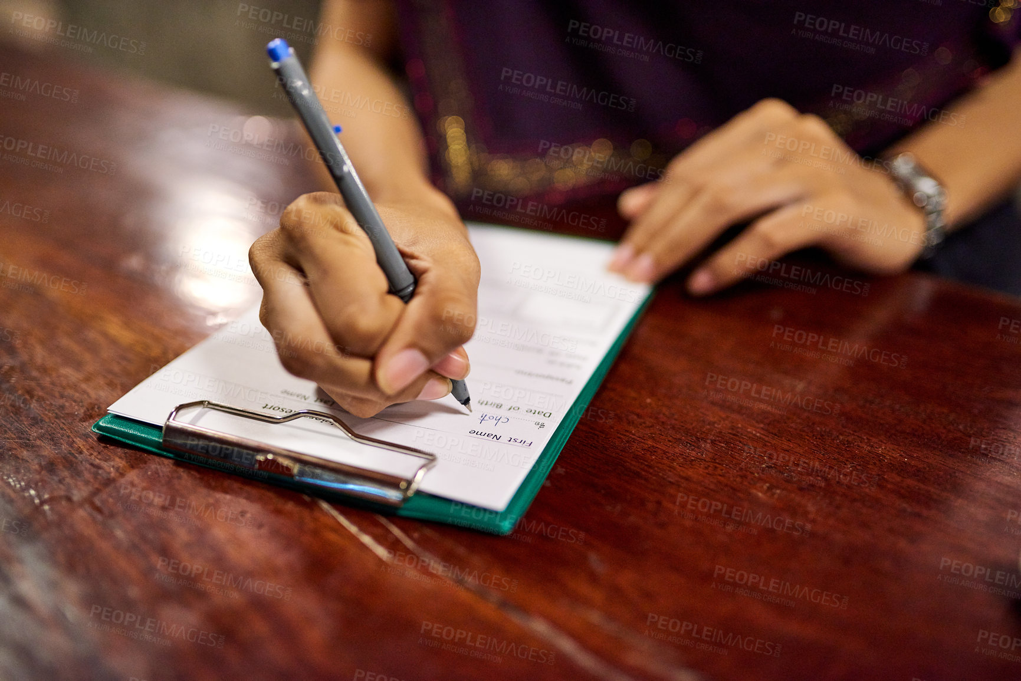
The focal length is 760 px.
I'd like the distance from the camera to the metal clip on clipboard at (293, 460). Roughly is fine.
10 inches

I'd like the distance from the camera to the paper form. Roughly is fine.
13 inches

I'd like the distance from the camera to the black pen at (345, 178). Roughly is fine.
10 inches

